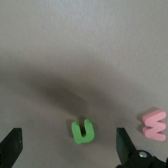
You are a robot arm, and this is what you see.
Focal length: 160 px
Does the hand's line of travel pass the green foam arch letter at (89, 136) at a distance of 0.48 in or less? Reply YES or NO.
NO
Give the along-axis distance from the fingertip plane to the green foam arch letter at (89, 136). Give it in inches.
0.5
